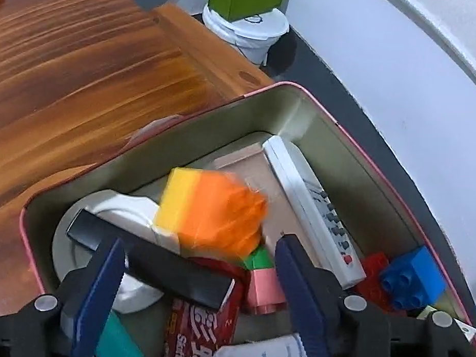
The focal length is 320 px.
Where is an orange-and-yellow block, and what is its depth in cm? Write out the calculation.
Pixel: (212, 212)
Edges: (203, 248), (220, 171)
Apparent size = √((220 − 203)² + (248 − 171)²) = 79 px
Real size ≈ 3.6 cm
Depth = focal length × real size ÷ apparent size = 320 × 3.6 ÷ 79 = 14.6 cm
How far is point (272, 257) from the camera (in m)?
0.15
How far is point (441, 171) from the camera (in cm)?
79.3
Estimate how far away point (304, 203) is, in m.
0.17
